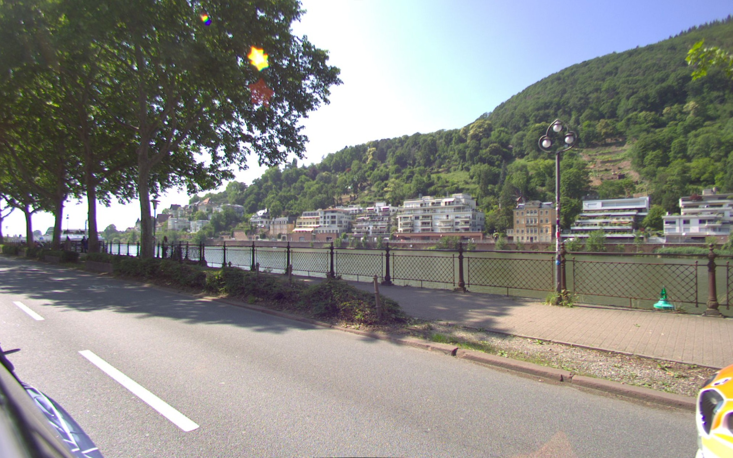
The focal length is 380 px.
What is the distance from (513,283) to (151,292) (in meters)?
10.3

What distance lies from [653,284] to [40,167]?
4791 cm

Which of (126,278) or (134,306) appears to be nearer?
(134,306)

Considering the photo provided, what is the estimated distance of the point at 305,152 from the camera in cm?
2244

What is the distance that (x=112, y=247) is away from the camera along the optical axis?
35.3 m

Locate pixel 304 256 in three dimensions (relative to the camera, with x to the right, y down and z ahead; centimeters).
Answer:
(-214, 105, 1444)

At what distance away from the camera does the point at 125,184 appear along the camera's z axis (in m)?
41.3

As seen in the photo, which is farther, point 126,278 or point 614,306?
point 126,278

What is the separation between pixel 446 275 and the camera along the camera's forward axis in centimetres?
1051

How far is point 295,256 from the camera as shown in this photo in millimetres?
14926

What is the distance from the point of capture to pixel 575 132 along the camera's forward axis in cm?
790

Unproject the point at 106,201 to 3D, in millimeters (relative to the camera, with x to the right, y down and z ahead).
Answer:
(-33803, -3396, 50693)

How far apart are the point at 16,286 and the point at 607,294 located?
648 inches

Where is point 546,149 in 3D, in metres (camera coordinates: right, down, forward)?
(4.08, -1.66, 8.36)

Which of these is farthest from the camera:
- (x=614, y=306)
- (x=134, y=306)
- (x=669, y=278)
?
(x=134, y=306)

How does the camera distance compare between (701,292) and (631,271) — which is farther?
(631,271)

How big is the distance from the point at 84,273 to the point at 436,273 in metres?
16.9

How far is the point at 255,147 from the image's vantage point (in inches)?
900

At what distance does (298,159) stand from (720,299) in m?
19.2

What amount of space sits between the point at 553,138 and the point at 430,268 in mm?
4517

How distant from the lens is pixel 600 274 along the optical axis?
808cm

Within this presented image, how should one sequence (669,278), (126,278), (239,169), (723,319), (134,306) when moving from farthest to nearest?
(239,169) → (126,278) → (134,306) → (669,278) → (723,319)

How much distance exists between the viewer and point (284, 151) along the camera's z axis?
73.9ft
